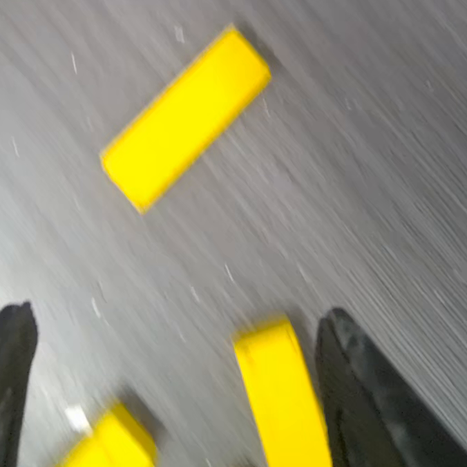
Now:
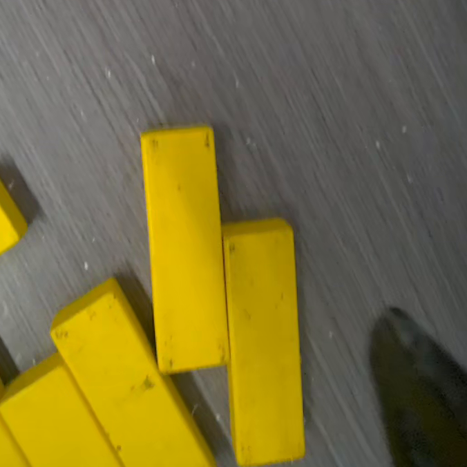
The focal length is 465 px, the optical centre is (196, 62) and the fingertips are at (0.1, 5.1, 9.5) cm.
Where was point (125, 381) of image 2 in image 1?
out of view
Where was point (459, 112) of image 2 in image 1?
out of view
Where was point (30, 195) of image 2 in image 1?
[153, 417]
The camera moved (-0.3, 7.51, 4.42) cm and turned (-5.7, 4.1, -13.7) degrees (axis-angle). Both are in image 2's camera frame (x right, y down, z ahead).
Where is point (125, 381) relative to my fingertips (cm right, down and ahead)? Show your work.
Match in image 1: out of view, so can't triangulate
Estimated depth ≈ 18.4 cm
Right of the camera ≈ -2.8 cm
Down from the camera ≈ 11.8 cm
From the fingertips = (right, down, depth) - fingertips = (-2.8, 11.8, 18.4) - (0.1, 5.1, 9.5) = (-2.9, 6.7, 8.9) cm
Between the fingers? no
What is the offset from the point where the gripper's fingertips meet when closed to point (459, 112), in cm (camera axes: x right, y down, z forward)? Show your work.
Match in image 1: out of view, so can't triangulate
Estimated depth ≈ 21.0 cm
Right of the camera ≈ 11.9 cm
Down from the camera ≈ 2.1 cm
From the fingertips = (right, down, depth) - fingertips = (11.9, 2.1, 21.0) - (0.1, 5.1, 9.5) = (11.8, -3.0, 11.5) cm
Between the fingers? no
